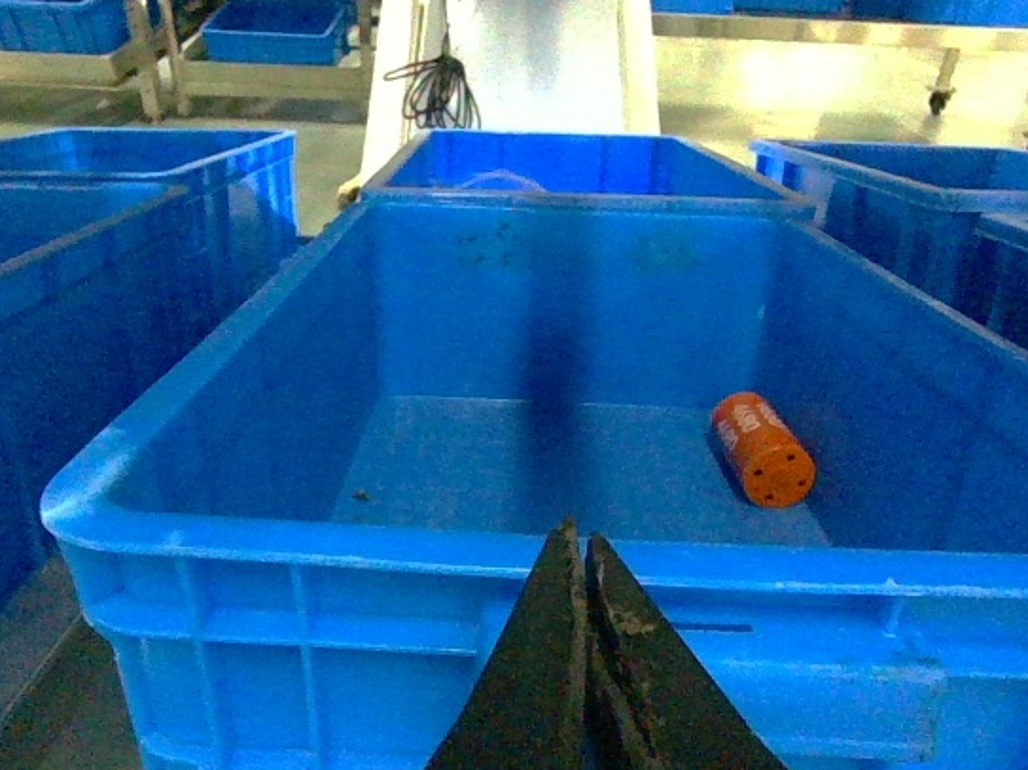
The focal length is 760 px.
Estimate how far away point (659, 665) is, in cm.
7.2
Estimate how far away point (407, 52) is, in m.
1.283
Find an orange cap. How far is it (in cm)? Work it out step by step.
Pixel: (760, 449)
Edges: (719, 403), (799, 502)
Size in pixels = sqrt((799 - 719)**2 + (502 - 403)**2) = 127 px
Real size ~ 8.6 cm
Distance = focal length * real size / size in pixels = 760 * 8.6 / 127 = 51.5 cm
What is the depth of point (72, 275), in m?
0.431
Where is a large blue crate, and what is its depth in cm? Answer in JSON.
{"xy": [436, 555], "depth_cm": 16.6}
